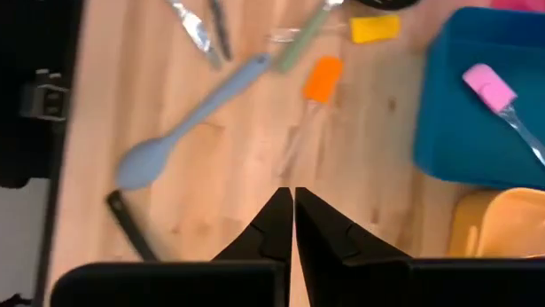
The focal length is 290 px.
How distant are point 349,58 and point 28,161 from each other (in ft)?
1.562

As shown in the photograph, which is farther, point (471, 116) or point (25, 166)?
point (25, 166)

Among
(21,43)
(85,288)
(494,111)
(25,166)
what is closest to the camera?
(85,288)

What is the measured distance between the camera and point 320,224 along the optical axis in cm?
7.6

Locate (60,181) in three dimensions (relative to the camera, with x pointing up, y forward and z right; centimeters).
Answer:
(-4.1, 41.2, -30.8)

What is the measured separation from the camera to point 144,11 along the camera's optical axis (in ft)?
1.328

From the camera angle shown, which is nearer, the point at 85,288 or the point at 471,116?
the point at 85,288

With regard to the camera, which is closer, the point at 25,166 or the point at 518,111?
the point at 518,111

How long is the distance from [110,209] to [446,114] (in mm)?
463

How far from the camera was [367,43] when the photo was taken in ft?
1.231

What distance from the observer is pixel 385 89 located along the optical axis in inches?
14.67

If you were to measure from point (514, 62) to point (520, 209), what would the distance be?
18.1 centimetres

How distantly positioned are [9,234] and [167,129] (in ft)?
1.142

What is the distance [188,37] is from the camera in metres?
0.398

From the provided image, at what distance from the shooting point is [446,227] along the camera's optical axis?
362mm

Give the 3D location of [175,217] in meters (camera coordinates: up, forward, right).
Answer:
(-0.089, 0.397, -0.134)

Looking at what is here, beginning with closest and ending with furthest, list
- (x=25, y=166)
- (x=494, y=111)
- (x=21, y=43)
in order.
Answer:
(x=494, y=111) < (x=21, y=43) < (x=25, y=166)

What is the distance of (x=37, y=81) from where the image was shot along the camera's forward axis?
14.45 inches

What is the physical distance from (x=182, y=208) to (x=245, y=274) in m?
0.386

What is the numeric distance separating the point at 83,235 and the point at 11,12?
318 mm

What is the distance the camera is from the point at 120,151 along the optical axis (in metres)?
0.404

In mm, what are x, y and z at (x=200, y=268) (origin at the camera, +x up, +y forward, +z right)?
(-14, 35, -9)

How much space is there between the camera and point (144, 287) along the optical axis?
34 mm
